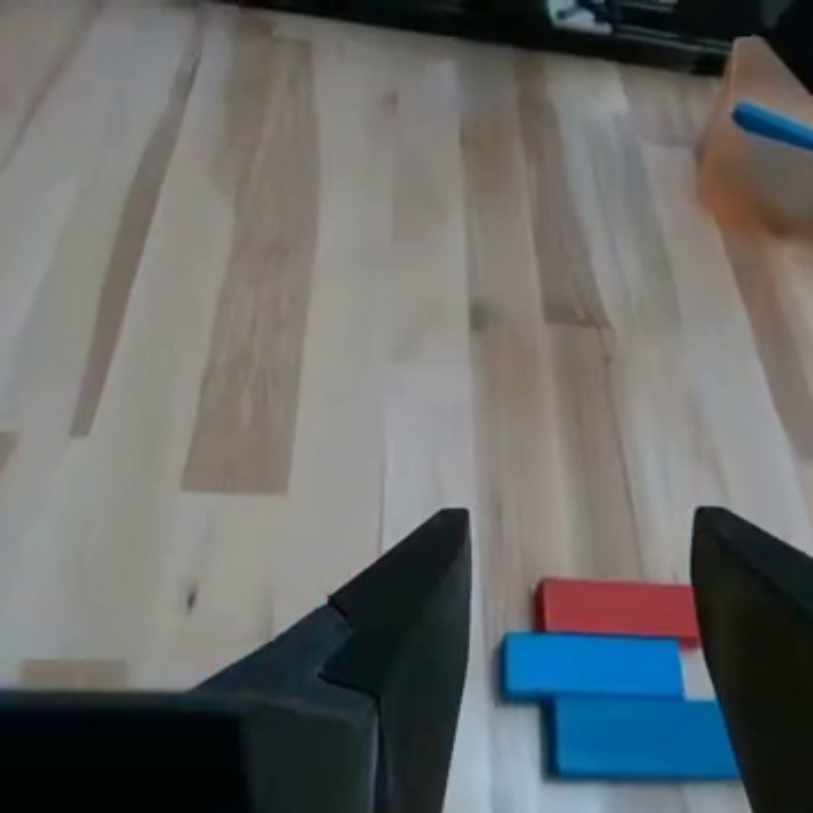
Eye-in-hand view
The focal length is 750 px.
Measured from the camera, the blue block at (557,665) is 30.3cm away.
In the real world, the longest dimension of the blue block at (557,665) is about 7.5cm.
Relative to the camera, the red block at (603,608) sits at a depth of 32.2cm.
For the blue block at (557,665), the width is 2.3cm.
